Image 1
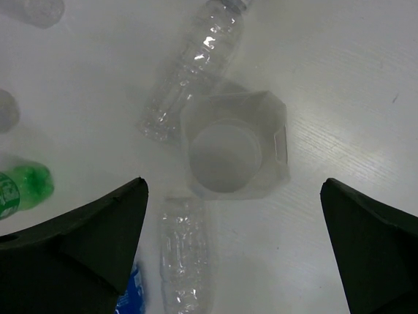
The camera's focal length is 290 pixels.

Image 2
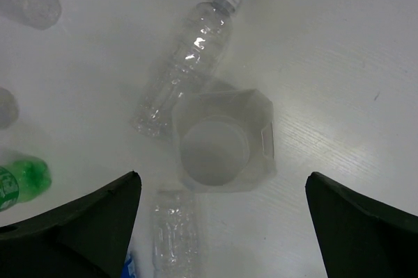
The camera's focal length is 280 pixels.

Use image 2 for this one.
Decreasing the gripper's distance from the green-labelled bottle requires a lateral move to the left.
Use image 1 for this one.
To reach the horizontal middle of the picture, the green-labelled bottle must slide right.
